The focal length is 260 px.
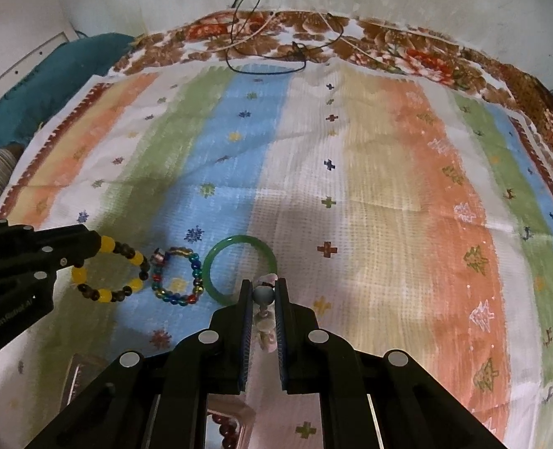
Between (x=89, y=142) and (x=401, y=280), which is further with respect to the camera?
(x=89, y=142)

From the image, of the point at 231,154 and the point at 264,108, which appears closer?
the point at 231,154

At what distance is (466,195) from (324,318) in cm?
26.8

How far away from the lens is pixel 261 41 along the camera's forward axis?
58.3 cm

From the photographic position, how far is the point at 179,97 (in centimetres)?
43.9

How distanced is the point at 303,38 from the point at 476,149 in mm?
525

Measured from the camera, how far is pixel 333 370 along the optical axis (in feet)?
0.208

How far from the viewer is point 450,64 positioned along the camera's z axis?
49.6cm

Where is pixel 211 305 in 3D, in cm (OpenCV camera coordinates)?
(-6.0, 7.5, 22.3)

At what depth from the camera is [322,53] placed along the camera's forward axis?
0.530 meters

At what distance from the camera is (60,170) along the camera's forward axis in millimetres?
350

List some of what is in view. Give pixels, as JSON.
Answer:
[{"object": "yellow-and-black bracelet", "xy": [111, 272]}]

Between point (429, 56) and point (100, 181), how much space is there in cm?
83.6

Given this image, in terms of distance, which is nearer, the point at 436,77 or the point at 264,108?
the point at 264,108

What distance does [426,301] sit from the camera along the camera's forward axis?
0.213m

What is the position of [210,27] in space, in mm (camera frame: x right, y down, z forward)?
(-211, -655, 641)

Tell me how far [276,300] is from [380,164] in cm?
27.3

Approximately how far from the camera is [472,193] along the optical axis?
0.288 metres
